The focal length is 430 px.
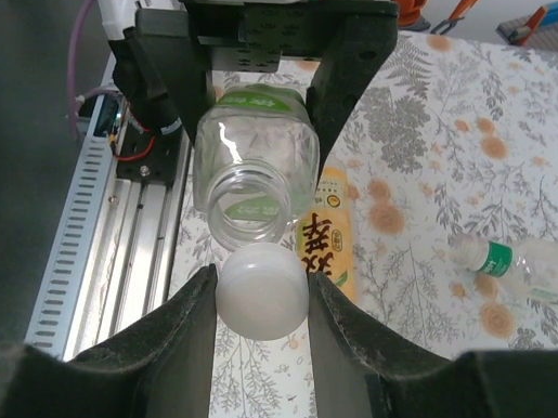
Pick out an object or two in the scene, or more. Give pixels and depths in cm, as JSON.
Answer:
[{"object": "yellow label", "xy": [323, 243], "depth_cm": 44.6}, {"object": "white bottle cap", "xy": [262, 289], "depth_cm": 13.7}, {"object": "green cap", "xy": [498, 259], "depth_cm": 48.0}]

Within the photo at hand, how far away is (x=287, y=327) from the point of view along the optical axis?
0.143 m

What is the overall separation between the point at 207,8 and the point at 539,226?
55.0 centimetres

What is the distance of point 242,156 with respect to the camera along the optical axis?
17.6cm

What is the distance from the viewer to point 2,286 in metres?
0.436

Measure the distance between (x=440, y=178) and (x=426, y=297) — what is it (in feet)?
0.582

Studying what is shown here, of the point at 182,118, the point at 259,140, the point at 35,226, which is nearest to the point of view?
the point at 259,140

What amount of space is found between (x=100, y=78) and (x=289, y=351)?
0.445 metres

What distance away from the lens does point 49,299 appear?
1.433 feet

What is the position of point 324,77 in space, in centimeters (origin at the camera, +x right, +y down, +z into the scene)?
(2.2, -6.3, 20.6)

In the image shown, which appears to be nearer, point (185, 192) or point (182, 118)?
point (182, 118)

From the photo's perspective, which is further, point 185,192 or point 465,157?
point 465,157

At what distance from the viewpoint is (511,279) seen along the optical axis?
1.593 feet

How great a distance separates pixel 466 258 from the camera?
0.489m

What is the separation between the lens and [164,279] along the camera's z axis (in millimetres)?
465

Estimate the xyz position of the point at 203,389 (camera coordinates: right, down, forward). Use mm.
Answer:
(-20, 47, 109)

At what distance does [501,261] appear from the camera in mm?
480

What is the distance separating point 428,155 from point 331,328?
0.557m
